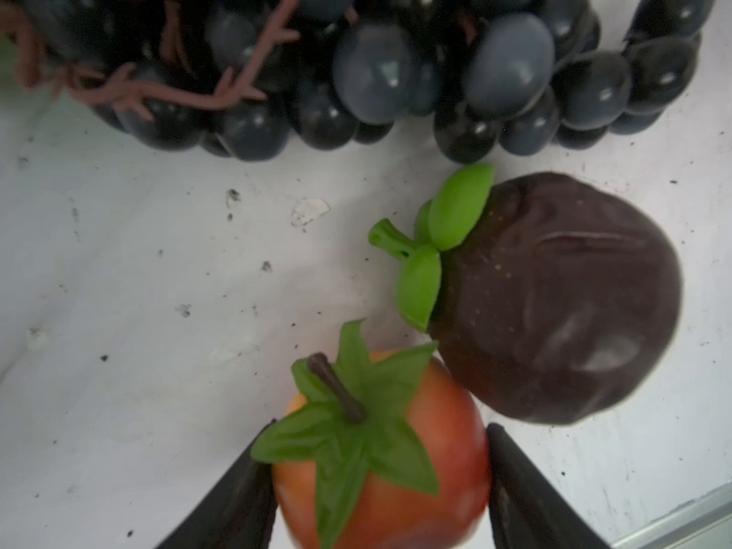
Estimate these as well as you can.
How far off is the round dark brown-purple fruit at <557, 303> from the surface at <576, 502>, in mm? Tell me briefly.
About 130 mm.

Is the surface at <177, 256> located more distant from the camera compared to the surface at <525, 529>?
yes

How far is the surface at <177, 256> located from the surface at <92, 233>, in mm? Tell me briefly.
About 25 mm apart.

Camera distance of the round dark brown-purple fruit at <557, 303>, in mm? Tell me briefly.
Estimated at 57 mm.

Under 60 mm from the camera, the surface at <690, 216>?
no

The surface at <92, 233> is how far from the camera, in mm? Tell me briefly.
Maybe 100 mm.

